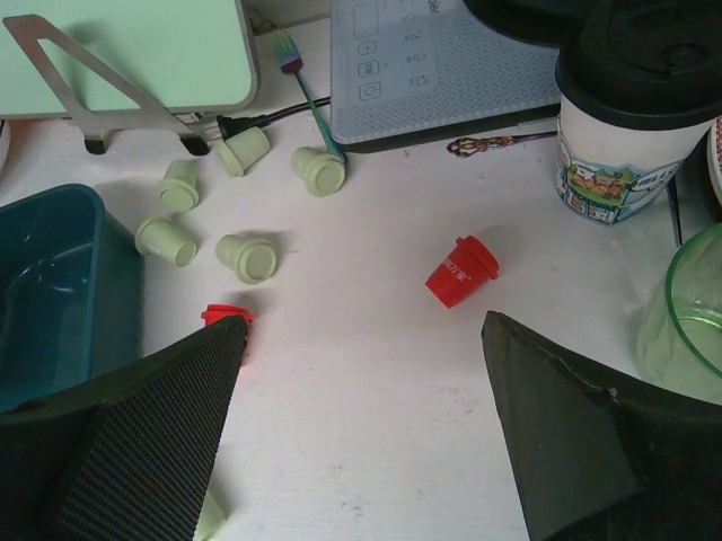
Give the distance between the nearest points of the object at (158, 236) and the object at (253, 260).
~3.2 centimeters.
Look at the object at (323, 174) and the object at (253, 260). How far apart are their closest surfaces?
~5.5 centimeters.
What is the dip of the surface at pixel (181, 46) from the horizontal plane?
~62°.
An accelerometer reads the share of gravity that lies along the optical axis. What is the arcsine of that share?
~60°.
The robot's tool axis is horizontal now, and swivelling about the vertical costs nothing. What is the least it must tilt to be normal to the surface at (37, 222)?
~7°.
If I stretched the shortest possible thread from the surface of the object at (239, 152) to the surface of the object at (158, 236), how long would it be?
~6.6 centimeters.
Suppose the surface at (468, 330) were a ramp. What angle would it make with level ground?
~0°.
